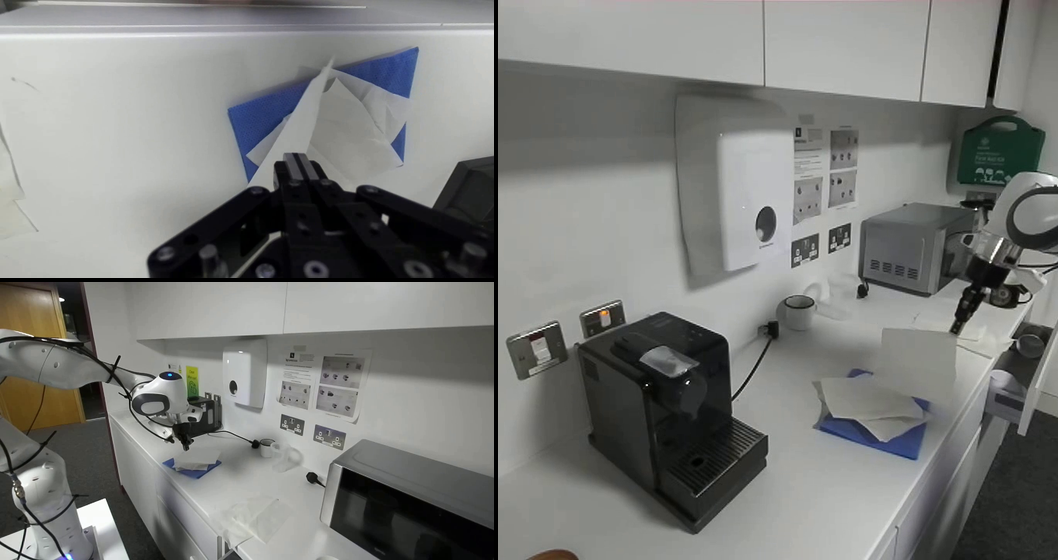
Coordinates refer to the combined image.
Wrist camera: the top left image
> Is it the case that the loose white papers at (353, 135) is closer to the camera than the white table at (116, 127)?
No
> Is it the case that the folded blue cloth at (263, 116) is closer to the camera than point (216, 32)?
No
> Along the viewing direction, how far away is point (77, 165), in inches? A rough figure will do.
12
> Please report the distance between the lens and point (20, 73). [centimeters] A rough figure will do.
25
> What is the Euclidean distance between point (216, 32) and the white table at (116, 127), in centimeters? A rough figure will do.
15
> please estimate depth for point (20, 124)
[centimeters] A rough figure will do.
27
